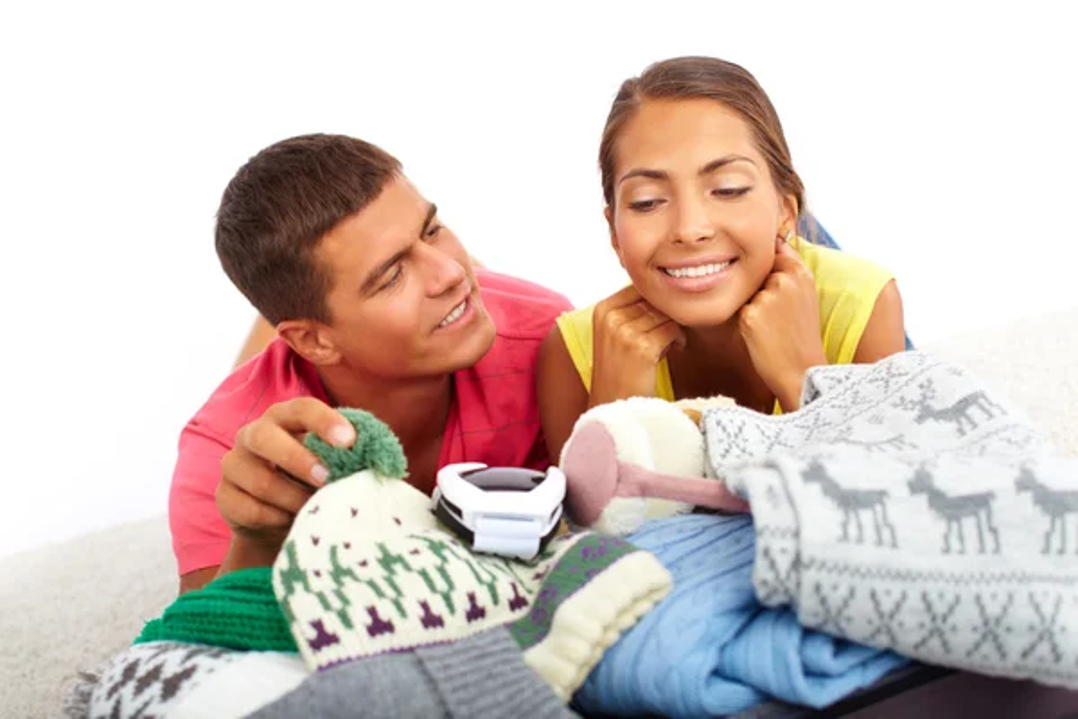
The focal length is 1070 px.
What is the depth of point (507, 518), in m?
0.580
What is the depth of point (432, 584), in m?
0.519
